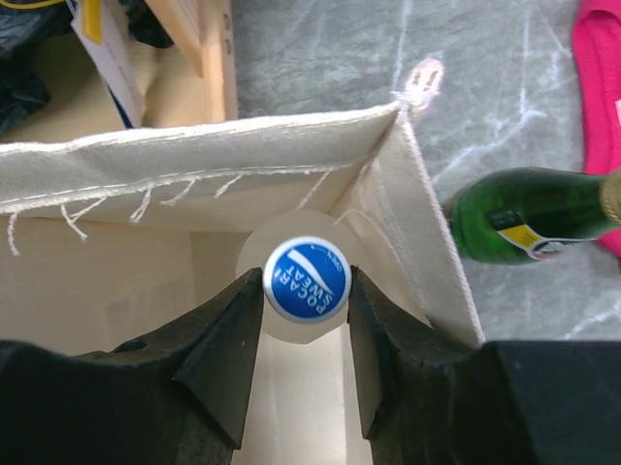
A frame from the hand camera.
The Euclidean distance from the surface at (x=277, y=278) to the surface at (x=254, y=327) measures 0.7 inches.
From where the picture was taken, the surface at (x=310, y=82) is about 13.5 inches away.
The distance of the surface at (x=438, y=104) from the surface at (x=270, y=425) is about 12.6 inches.
